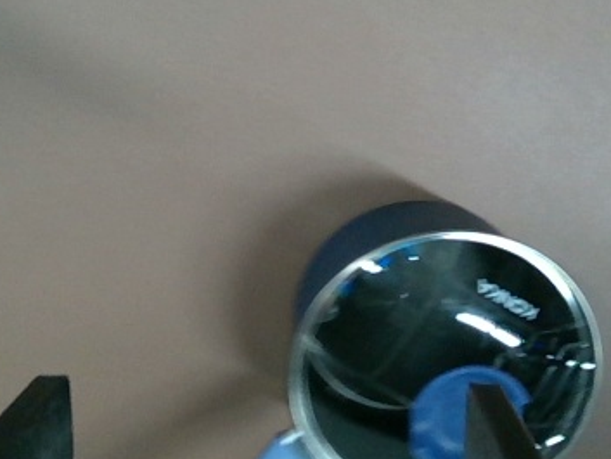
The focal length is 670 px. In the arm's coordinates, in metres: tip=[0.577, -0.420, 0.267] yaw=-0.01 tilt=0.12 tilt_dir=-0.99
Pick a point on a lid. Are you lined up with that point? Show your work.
Lid: at (445, 394)
Going straight down, the gripper lands at: (267, 187)
Offset right in the image ≈ 0.083 m
Offset up in the image ≈ -0.075 m
Image right, in the arm's axes = (cos(yaw), sin(yaw)) = (cos(-0.01), sin(-0.01)) = (1.000, -0.010)
Image up, in the arm's axes = (-sin(yaw), cos(yaw)) = (0.010, 1.000)
Move = offset right · image right + offset up · image up = 0.083 · (1.000, -0.010) + (-0.075) · (0.010, 1.000) = (0.082, -0.076) m
Target = tip + move = (0.577, -0.420) + (0.082, -0.076) = (0.659, -0.496) m
Distance to move = √(0.082² + (-0.076)²) = 0.112 m
Lined up (within 0.02 m)? 0.112 ≥ 0.02, so no
